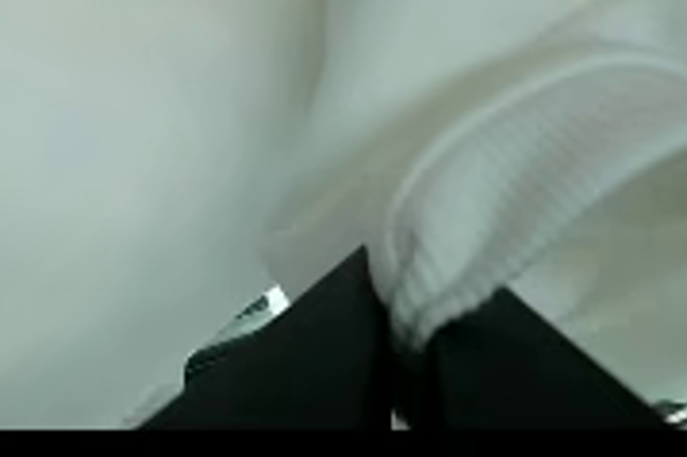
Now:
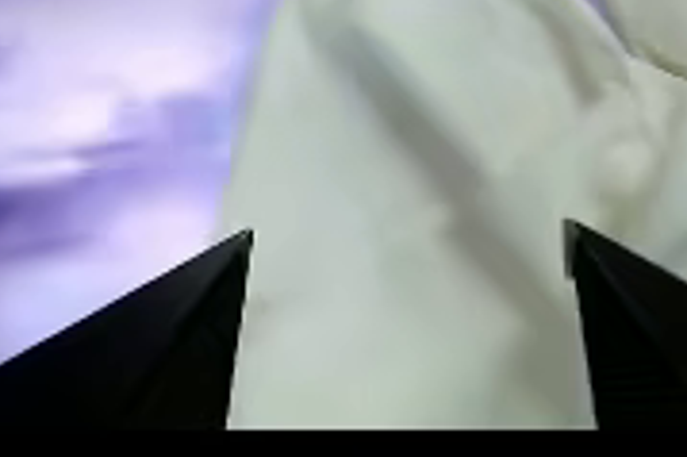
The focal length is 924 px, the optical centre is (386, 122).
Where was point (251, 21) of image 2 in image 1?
out of view
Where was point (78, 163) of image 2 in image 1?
out of view
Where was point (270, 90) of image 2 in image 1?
out of view
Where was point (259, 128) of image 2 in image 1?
out of view
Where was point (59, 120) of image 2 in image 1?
out of view
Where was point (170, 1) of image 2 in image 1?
out of view
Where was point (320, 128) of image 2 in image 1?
out of view
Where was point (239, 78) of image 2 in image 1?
out of view
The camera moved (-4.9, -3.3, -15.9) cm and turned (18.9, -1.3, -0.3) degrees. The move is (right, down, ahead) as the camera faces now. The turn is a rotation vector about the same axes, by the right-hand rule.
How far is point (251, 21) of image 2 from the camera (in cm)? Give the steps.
In image 1: out of view, so can't triangulate
Depth by eye ~ 40.2 cm
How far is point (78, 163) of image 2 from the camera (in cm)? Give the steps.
In image 1: out of view, so can't triangulate
Depth by eye ~ 38.1 cm
